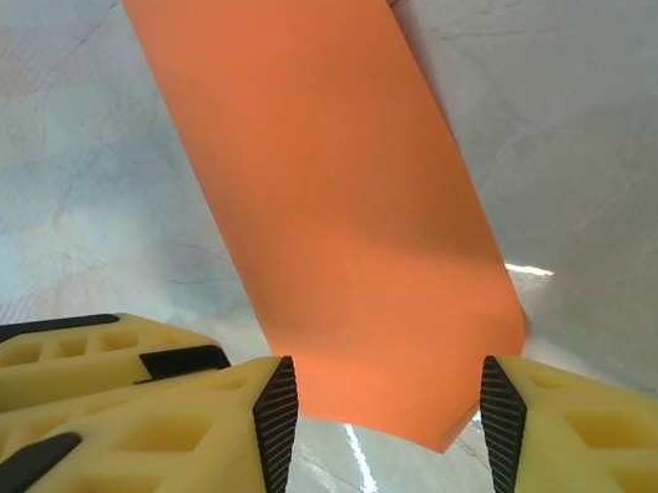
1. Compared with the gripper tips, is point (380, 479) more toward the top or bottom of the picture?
Point (380, 479) is nearer the bottom of the picture than the gripper tips.
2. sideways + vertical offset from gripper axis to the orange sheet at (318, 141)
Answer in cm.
Shift 1.7 centimeters left and 3.2 centimeters up.
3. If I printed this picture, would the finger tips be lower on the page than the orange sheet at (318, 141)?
Yes.
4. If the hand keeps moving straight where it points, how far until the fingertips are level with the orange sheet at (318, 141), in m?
About 0.045 meters along the axis.
